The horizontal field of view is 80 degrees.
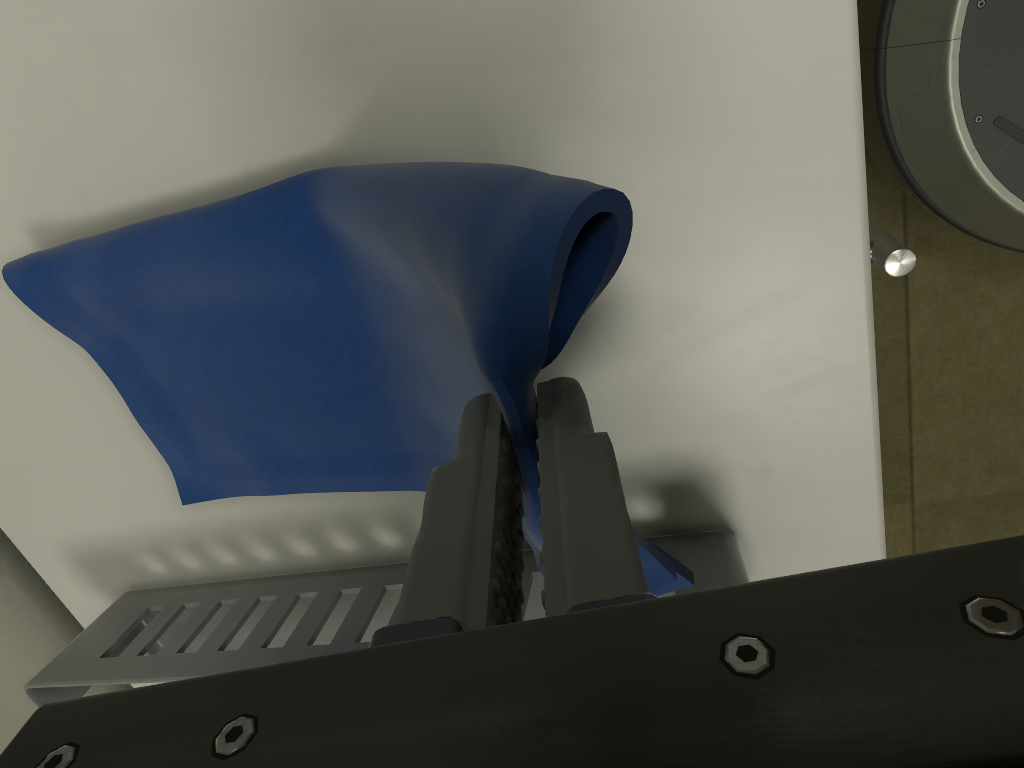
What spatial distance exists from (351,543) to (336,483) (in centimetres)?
4.7

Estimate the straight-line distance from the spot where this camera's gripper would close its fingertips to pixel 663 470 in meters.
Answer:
0.112

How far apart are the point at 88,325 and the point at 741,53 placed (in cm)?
25.6

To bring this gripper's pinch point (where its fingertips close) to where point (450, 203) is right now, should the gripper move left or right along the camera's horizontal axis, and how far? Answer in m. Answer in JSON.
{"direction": "left", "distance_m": 0.019}

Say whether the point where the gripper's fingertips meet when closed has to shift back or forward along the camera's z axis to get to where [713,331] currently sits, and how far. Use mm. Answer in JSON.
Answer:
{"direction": "forward", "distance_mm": 62}

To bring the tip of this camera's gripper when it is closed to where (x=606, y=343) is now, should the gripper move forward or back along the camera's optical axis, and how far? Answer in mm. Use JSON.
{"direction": "forward", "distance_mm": 71}

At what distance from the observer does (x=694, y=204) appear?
0.641 ft

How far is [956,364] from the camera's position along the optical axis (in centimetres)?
104.4

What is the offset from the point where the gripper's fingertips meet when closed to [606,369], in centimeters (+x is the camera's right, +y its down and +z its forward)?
(3.1, -1.5, 7.6)

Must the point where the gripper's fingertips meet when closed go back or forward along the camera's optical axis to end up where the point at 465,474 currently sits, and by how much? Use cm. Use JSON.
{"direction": "back", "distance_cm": 3.6}

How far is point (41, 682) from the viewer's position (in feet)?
0.955

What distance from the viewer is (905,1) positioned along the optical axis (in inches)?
26.35

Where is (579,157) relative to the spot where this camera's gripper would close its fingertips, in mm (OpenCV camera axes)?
(17, -82, 43)

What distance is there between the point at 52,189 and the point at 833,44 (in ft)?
0.908

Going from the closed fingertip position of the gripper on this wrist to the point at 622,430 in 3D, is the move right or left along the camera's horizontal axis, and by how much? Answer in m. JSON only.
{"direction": "right", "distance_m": 0.039}

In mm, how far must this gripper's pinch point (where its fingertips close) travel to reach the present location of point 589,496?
53

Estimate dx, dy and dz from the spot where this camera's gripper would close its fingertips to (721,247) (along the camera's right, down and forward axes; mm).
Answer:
(65, -54, 48)

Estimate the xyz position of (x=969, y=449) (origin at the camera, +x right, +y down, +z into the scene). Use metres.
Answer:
(0.838, 0.120, 1.112)

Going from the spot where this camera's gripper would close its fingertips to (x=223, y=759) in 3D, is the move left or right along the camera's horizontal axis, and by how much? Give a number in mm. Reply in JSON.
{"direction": "left", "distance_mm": 32}

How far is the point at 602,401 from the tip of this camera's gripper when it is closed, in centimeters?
8.9
